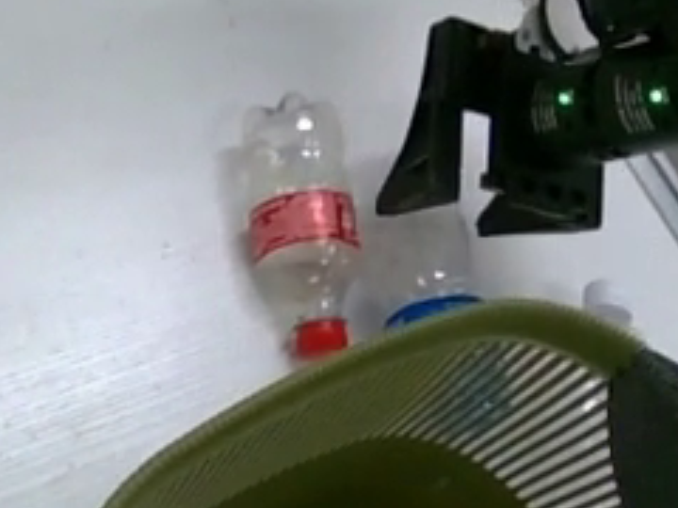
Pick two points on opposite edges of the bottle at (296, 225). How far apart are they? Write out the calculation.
Physical span: about 6.2 cm
Endpoints: (248, 227), (353, 223)
Span in the image = sqrt((353 - 248)^2 + (227 - 223)^2) = 105 px
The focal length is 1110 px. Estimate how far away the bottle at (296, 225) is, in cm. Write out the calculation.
Distance from the camera = focal length * physical span / span in the image = 1110 * 6.2 / 105 = 65.5 cm
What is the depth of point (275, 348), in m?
0.649
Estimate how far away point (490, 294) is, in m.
0.734
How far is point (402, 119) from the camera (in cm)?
77.4
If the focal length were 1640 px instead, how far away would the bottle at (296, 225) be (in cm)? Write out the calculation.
Distance from the camera = focal length * physical span / span in the image = 1640 * 6.2 / 105 = 96.8 cm
